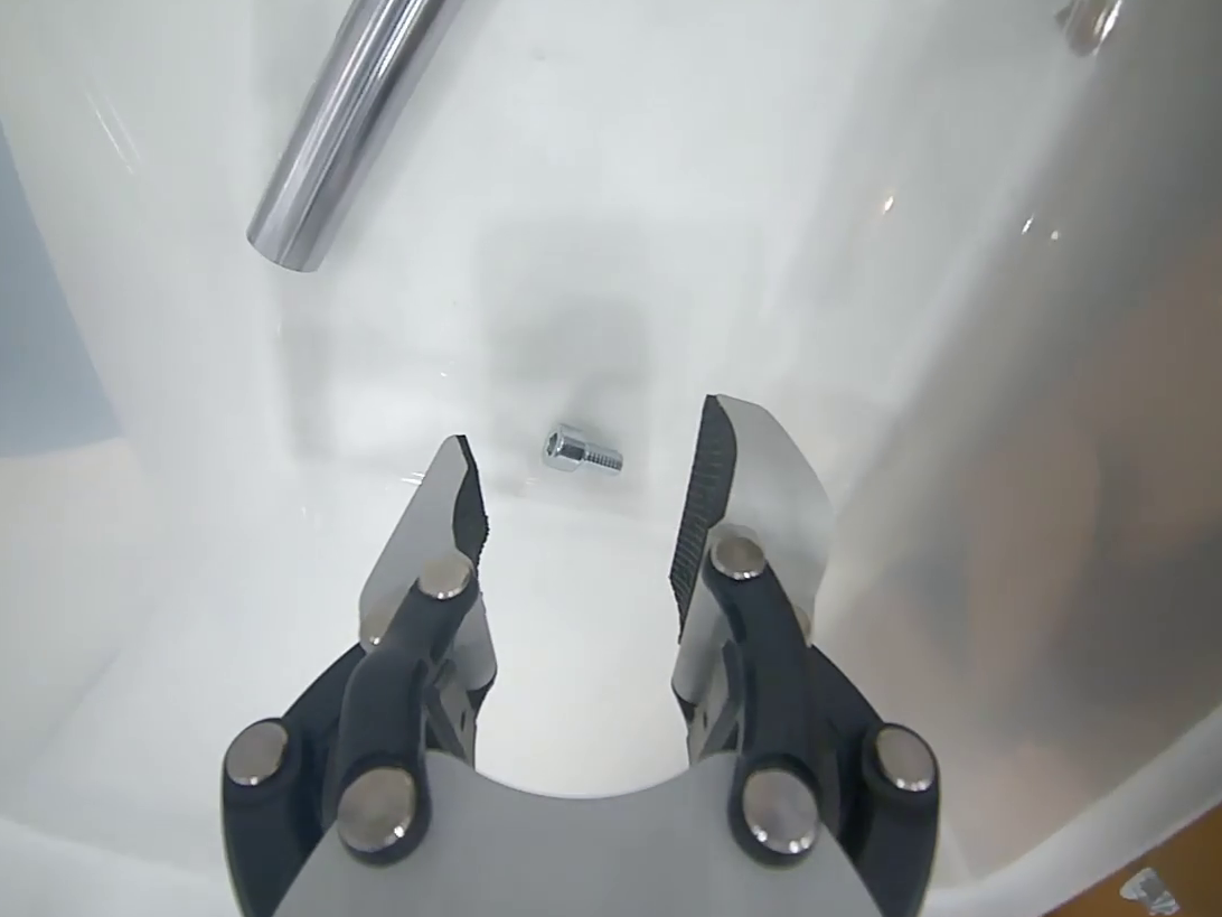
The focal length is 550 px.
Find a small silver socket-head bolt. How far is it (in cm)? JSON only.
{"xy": [583, 452], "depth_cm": 15.7}
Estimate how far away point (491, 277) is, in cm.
14.0
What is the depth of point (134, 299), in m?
0.14
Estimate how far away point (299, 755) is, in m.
0.07
